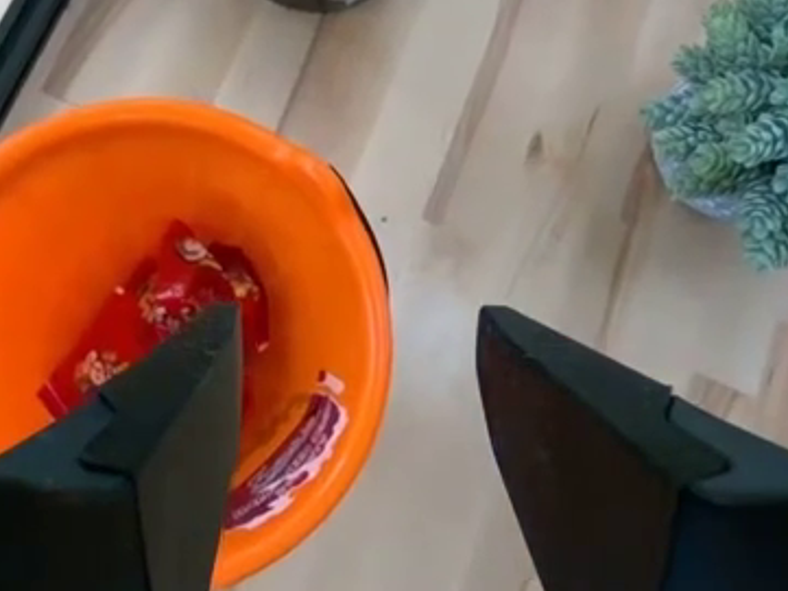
Q: If this image were projected onto a see-through screen, is the red candy packet located at [197, 273] on the left or right for viewers on the projector's side?
A: right B: left
A: B: left
Q: If the gripper is at the image centre, which way, right or left, must it move in the image to reach the red candy packet located at [197, 273]?
A: right B: left
A: B: left
Q: For someone behind the camera facing the same way, is the orange bucket located at [46, 219] on their left-hand side?
A: yes B: no
A: A: yes
